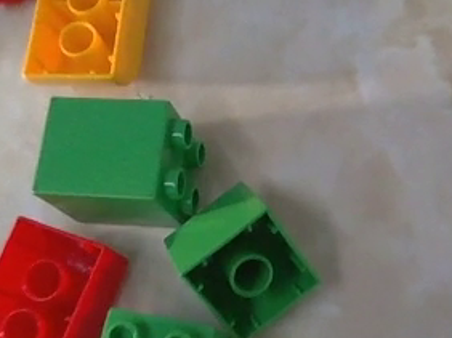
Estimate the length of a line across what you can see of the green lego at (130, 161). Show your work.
True span: about 5.1 cm
Endpoints: (38, 158), (203, 164)
Span in pixels = sqrt((203 - 38)^2 + (164 - 158)^2) = 165 px
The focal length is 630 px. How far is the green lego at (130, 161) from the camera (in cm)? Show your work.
Distance from the camera = focal length * true span / span in pixels = 630 * 5.1 / 165 = 19.5 cm
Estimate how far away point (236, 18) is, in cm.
23.1
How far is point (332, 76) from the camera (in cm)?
22.2
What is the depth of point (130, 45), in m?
0.215
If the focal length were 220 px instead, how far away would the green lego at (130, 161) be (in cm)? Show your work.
Distance from the camera = focal length * true span / span in pixels = 220 * 5.1 / 165 = 6.8 cm
